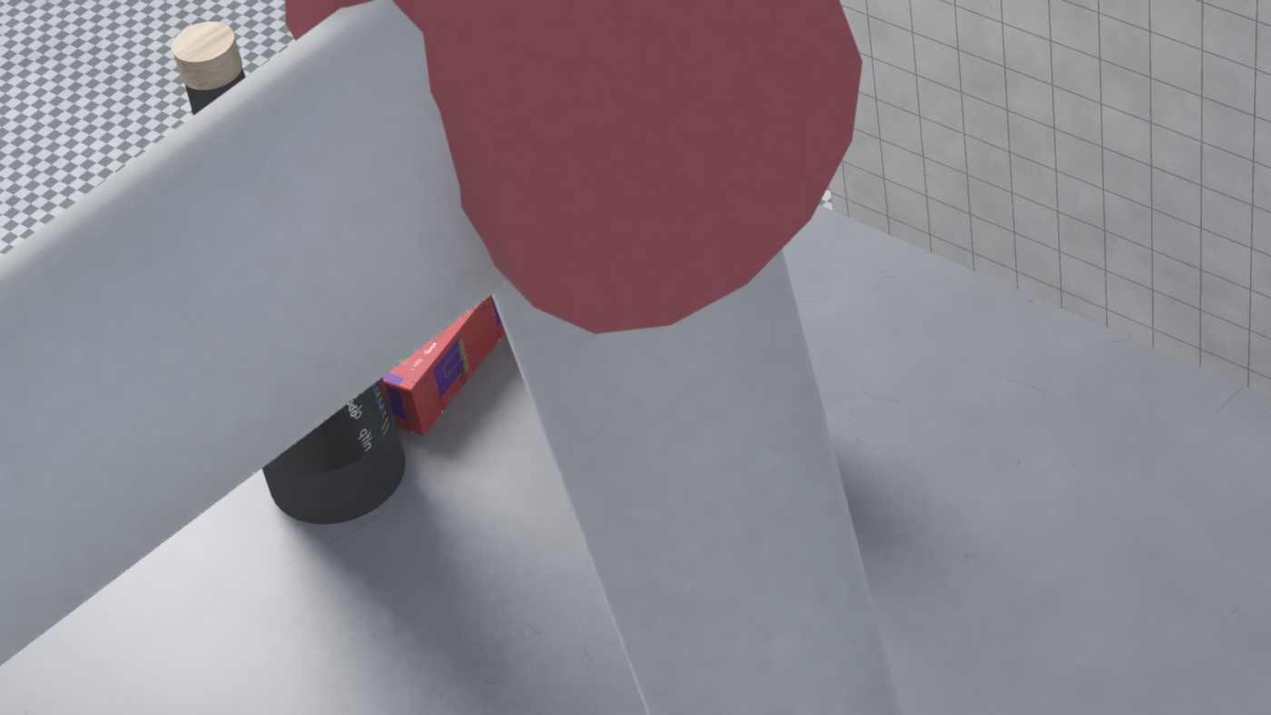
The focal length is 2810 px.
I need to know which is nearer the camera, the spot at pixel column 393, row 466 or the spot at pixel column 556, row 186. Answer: The spot at pixel column 556, row 186, I think.
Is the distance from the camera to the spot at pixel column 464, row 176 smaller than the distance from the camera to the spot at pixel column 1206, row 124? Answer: Yep
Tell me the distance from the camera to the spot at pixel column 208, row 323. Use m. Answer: The depth is 0.62 metres.
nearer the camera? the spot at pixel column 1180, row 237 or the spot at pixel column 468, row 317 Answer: Should be the spot at pixel column 468, row 317.
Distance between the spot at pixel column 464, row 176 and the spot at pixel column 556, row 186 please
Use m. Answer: Roughly 0.02 metres in a straight line.
